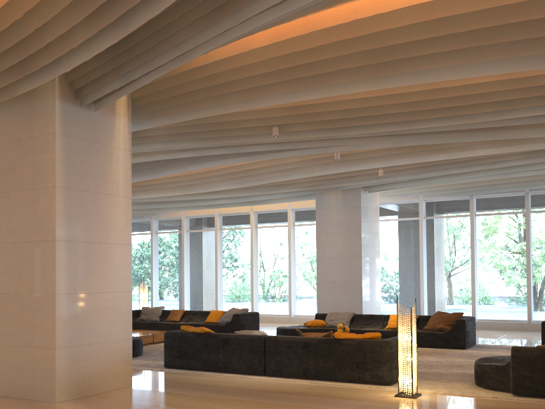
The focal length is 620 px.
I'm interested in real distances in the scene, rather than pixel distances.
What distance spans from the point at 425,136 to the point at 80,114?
5.06 metres

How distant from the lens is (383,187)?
15.0 meters

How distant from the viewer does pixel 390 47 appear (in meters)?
6.62

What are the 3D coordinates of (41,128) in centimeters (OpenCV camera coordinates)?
(-273, -89, 756)

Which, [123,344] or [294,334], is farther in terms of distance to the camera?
[294,334]

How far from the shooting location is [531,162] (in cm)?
1168

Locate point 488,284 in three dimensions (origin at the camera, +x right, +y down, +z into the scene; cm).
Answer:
(568, 211, 1610)

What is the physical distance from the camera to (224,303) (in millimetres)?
20307

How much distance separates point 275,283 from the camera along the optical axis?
19389 millimetres

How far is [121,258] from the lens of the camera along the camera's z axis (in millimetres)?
8156

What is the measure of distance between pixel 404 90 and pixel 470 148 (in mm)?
3134

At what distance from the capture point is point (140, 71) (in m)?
6.56

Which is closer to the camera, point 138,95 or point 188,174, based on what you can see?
point 138,95

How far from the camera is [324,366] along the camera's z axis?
8189 mm

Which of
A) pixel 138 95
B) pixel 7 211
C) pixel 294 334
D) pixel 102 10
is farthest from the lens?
pixel 294 334

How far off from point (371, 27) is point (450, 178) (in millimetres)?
7929

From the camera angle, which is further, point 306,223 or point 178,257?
point 178,257

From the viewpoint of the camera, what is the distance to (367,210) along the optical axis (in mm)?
15645

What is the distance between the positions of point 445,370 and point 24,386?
18.8 ft

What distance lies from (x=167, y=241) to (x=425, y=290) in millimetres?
9312

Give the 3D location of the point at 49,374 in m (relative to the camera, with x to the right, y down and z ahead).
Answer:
(-2.58, 1.96, 7.15)

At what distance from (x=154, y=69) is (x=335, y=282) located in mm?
9820

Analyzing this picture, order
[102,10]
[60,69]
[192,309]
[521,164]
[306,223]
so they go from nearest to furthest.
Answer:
[102,10]
[60,69]
[521,164]
[306,223]
[192,309]
